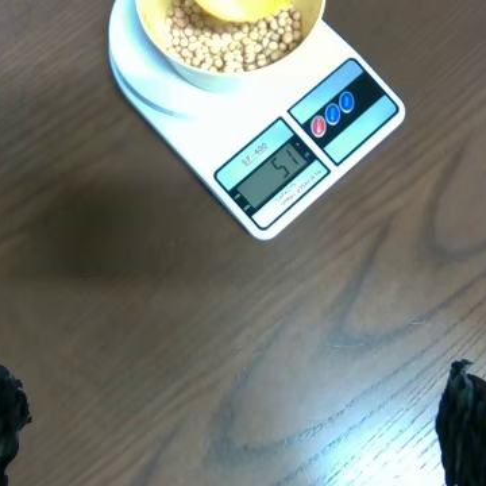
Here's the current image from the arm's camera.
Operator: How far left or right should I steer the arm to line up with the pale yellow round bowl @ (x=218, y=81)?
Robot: Left by 1.1 cm
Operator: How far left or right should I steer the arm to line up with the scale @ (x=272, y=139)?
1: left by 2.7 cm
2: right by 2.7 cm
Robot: 2
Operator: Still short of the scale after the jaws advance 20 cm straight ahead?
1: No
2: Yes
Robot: 2
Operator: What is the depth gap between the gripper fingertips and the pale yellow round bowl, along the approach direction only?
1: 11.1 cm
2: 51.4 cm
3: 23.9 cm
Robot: 3
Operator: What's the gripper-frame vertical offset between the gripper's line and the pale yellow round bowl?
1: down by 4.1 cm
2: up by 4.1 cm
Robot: 2
